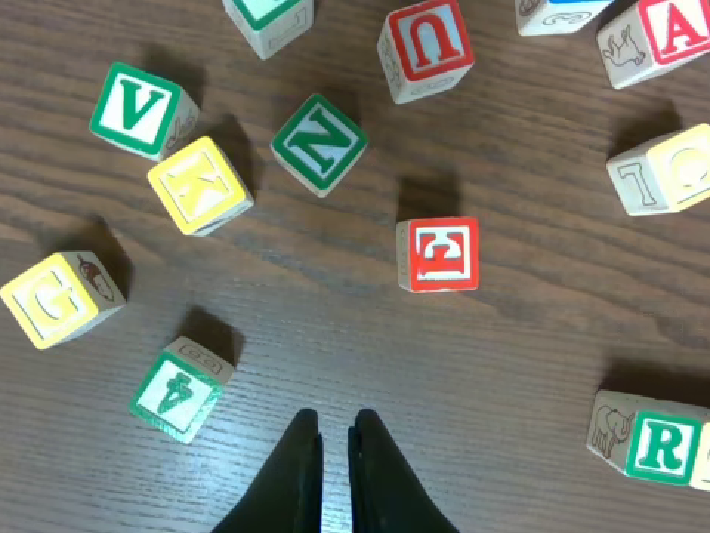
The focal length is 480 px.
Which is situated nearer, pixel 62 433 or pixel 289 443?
pixel 289 443

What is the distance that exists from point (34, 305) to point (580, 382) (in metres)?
0.249

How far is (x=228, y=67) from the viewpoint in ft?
0.718

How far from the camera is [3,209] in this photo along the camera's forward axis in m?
0.212

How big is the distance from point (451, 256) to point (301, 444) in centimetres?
13.5

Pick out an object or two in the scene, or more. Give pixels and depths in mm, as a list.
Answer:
- green cube (176, 393): 193 mm
- red cube (443, 253): 200 mm

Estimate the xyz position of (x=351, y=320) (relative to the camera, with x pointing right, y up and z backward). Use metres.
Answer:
(-0.002, -0.026, -0.229)

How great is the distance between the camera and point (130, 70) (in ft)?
0.611

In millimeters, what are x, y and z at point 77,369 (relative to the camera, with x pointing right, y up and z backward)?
(-130, -48, -218)

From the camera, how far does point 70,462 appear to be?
22.0cm

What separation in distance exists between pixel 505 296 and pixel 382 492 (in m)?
0.183

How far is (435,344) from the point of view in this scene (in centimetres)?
23.3

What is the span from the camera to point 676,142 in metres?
0.207

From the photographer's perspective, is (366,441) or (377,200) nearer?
(366,441)

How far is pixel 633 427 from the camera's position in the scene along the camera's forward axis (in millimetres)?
211

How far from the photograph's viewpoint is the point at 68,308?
7.39 inches

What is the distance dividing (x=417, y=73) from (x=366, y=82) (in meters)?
0.035

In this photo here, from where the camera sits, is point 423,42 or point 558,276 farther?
point 558,276
